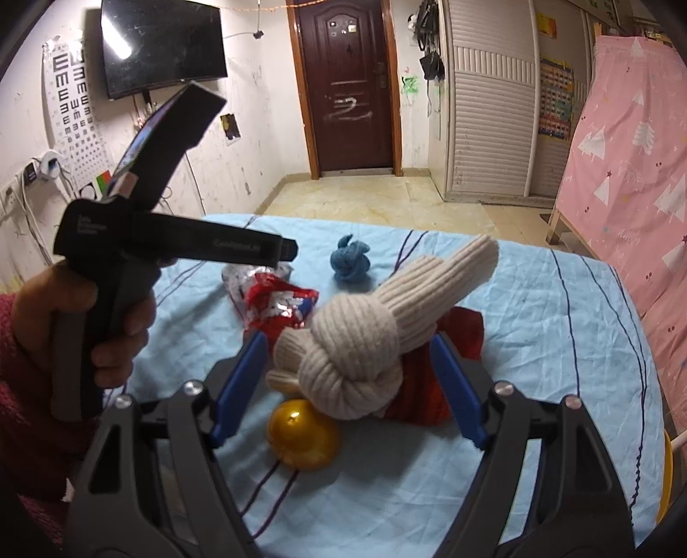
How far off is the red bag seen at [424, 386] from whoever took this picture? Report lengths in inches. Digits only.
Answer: 4.9
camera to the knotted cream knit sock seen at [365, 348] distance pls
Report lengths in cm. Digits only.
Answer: 10.8
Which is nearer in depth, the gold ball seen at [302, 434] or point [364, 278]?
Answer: gold ball seen at [302, 434]
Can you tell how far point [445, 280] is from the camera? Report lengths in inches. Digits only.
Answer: 5.3
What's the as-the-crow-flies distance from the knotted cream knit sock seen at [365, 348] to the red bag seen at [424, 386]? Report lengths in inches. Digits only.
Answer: 1.8
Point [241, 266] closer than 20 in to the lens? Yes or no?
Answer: Yes.
